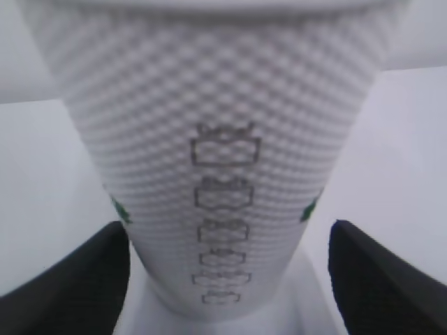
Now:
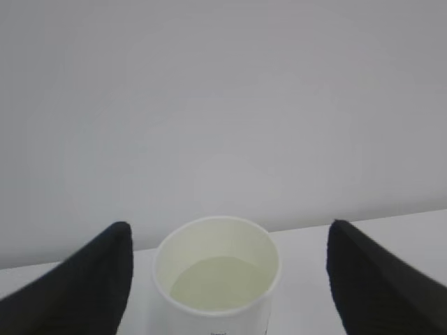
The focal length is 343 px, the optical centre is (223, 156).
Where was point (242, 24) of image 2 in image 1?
out of view
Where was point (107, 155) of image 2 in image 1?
out of view
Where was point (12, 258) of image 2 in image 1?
out of view
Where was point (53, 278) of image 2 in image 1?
on the gripper
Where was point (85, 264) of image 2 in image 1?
on the gripper
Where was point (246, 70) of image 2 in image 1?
out of view
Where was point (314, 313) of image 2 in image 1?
[366, 171]
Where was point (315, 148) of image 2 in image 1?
out of view
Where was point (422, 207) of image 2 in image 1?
out of view
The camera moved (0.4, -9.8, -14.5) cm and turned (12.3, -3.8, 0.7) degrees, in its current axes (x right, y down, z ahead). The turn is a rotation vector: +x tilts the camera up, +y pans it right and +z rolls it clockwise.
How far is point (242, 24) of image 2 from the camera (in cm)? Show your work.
In image 1: out of view, so can't triangulate
Estimated depth ~ 32.1 cm
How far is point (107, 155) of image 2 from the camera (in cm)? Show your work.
In image 1: out of view, so can't triangulate
Estimated depth ~ 36.3 cm
